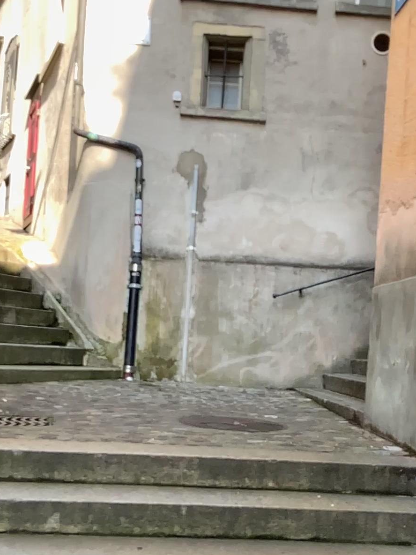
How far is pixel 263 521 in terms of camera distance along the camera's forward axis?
3274 millimetres

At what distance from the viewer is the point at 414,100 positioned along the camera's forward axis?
4.55 m

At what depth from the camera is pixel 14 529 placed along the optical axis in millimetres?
3138

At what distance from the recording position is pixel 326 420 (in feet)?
14.8

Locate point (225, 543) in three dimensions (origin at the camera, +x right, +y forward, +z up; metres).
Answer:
(0.07, 3.16, -1.15)

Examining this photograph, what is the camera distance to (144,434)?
13.2ft

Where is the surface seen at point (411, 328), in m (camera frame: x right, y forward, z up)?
(1.16, 4.20, -0.29)

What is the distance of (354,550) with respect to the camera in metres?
3.12

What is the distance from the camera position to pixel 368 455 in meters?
3.85

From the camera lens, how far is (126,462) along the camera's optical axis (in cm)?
367

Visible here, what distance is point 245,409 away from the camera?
186 inches
